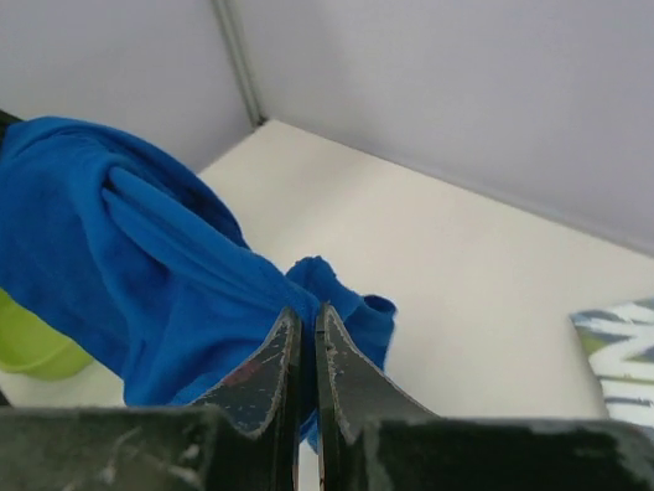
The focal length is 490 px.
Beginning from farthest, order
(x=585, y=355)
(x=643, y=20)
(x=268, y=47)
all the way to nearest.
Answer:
(x=268, y=47)
(x=585, y=355)
(x=643, y=20)

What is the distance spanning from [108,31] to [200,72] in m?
0.198

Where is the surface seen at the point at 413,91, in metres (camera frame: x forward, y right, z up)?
(0.780, 0.138, 0.247)

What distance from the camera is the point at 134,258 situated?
231 mm

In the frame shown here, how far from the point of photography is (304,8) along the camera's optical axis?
81.7 cm

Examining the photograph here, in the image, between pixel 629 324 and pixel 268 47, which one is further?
pixel 268 47

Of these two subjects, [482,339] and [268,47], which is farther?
[268,47]

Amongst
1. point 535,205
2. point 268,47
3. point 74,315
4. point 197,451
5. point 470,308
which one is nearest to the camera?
point 197,451

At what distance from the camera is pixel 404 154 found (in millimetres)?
886

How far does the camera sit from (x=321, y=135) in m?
1.002

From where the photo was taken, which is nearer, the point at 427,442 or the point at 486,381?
the point at 427,442

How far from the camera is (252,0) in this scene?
2.906 feet

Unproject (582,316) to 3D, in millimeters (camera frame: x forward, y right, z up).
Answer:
(591, 313, -87)

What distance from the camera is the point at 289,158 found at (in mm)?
961

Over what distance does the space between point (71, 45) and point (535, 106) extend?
2.333 feet

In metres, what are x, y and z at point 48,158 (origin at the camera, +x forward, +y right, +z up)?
(0.274, -0.158, 0.050)

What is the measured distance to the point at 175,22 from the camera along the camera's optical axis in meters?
0.883

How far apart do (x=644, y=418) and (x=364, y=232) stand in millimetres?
444

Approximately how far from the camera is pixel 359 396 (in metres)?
0.081

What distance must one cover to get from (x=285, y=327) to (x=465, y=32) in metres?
0.651

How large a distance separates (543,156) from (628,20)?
0.698 ft

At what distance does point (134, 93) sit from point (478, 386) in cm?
75.5

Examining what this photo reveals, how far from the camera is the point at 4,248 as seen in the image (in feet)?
0.958
